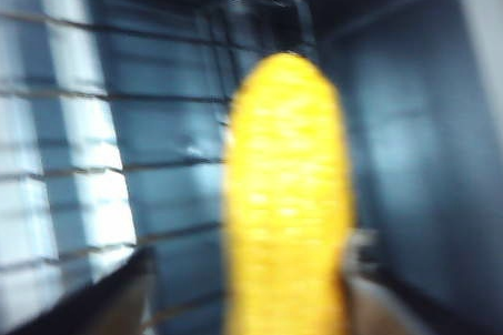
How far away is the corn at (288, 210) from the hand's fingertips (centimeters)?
1.6 cm

